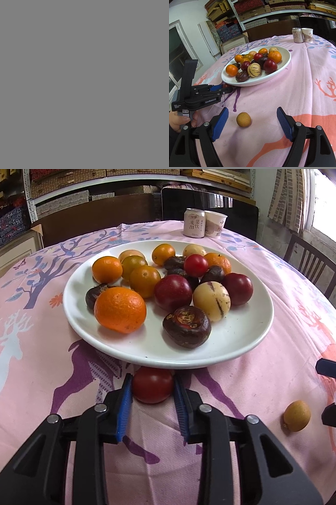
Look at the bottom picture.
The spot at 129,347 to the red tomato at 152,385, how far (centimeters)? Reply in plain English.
As the crow flies, the spot at 129,347 to the red tomato at 152,385 is 4.3 centimeters.
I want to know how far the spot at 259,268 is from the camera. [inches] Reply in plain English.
Measured from the camera, the spot at 259,268 is 11.2 inches away.
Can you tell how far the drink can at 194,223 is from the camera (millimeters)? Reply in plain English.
Seen from the camera, the drink can at 194,223 lies at a depth of 364 millimeters.
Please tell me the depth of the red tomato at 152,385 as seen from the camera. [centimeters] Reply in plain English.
The distance from the camera to the red tomato at 152,385 is 10.7 centimeters.
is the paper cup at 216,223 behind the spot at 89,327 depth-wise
Yep
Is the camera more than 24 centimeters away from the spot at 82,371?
Nope
